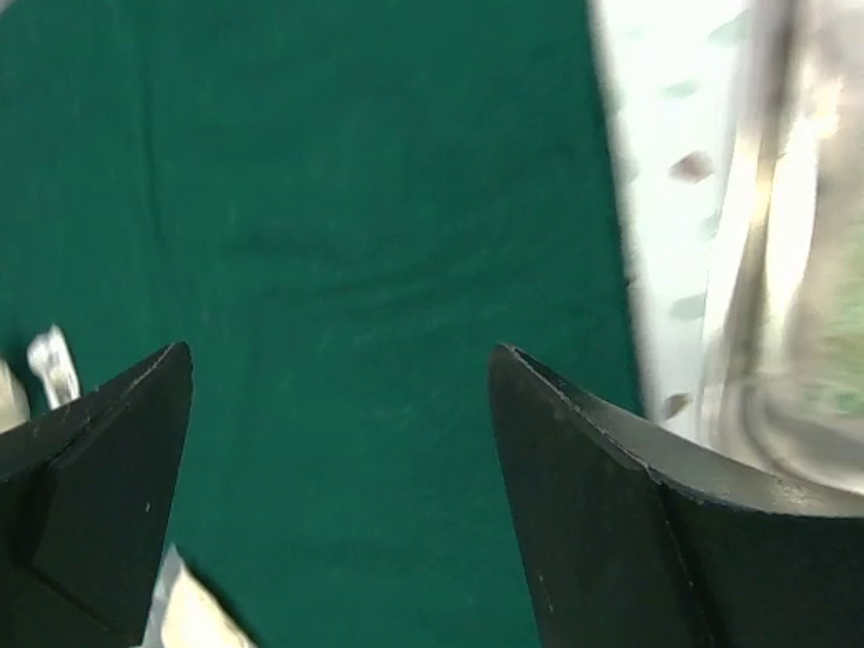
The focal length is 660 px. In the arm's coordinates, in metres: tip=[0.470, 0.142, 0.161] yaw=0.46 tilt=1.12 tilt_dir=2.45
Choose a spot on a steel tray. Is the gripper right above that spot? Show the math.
Steel tray: pixel (798, 322)
Where the gripper would land: (570, 350)
Gap right in the image ≈ 0.075 m
Gap up in the image ≈ 0.010 m
Image right, in the arm's axes = (cos(yaw), sin(yaw)) = (cos(0.46), sin(0.46)) = (0.896, 0.444)
Image up, in the arm's axes = (-sin(yaw), cos(yaw)) = (-0.444, 0.896)
Move = gap right × image right + gap up × image up = 0.075 × (0.896, 0.444) + 0.010 × (-0.444, 0.896) = (0.063, 0.042) m
Target = tip + move = (0.470, 0.142) + (0.063, 0.042) = (0.533, 0.184) m
Length of the move = √(0.063² + 0.042²) = 0.076 m
Lined up (within 0.02 m)? 0.076 ≥ 0.02, so no
